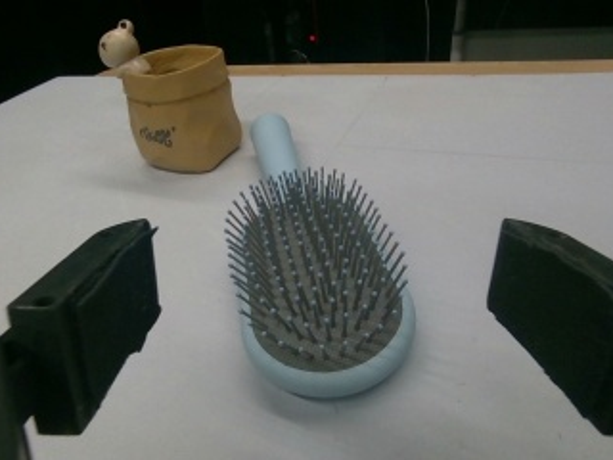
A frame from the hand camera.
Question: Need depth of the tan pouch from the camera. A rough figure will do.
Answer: 11 inches.

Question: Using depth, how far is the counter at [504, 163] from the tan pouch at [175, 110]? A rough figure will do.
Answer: 9 inches.

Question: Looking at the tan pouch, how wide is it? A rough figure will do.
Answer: 3 inches.

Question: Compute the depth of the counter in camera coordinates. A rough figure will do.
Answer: 10 inches.

